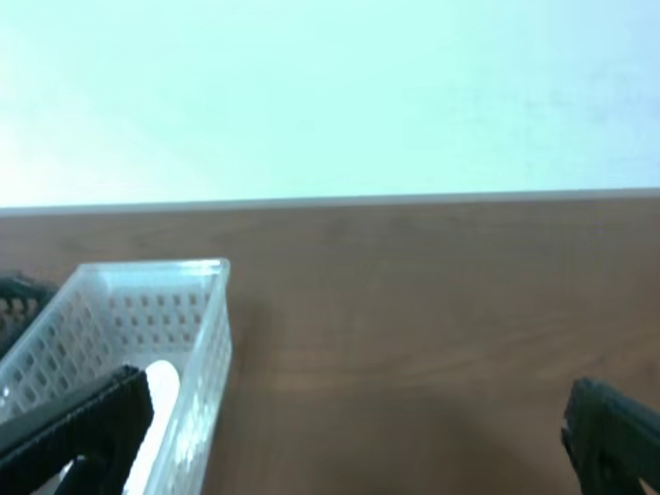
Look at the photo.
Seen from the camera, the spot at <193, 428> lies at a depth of 28 cm.
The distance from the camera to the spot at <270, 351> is 41 cm.
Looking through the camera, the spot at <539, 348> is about 39 cm away.
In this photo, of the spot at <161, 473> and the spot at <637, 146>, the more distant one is the spot at <637, 146>.
